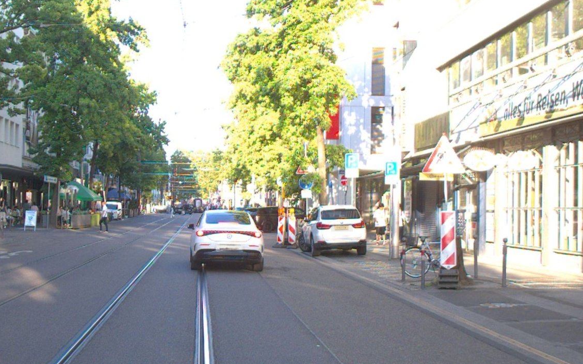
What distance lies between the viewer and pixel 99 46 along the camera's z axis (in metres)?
53.7

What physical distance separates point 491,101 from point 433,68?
7.03 metres

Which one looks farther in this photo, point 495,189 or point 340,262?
point 495,189

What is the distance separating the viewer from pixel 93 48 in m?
51.7

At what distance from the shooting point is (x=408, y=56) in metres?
37.2

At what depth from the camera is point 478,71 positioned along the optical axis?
28.4 m

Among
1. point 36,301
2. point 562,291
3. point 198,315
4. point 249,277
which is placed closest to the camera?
point 198,315

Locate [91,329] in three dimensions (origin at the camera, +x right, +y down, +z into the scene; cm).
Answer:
(-248, 175, 1015)

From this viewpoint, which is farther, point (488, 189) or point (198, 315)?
point (488, 189)

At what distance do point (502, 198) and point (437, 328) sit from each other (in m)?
16.2

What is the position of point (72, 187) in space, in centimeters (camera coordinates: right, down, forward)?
(-1732, 45, 6481)

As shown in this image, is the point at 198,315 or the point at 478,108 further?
the point at 478,108

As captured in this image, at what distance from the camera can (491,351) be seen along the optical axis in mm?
9771

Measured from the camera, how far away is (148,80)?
73.0m

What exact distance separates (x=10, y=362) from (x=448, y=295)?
9879 mm

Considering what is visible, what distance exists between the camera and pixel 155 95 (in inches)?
2814

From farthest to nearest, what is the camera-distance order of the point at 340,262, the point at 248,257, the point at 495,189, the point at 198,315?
the point at 495,189
the point at 340,262
the point at 248,257
the point at 198,315

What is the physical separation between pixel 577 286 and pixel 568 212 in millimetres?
6264

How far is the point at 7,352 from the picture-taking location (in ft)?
27.6

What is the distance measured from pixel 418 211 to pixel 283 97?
7.80 meters

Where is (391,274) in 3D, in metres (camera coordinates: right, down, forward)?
(2.45, 2.17, 20.79)

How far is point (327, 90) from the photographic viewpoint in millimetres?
34680

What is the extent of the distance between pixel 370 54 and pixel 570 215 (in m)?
30.8
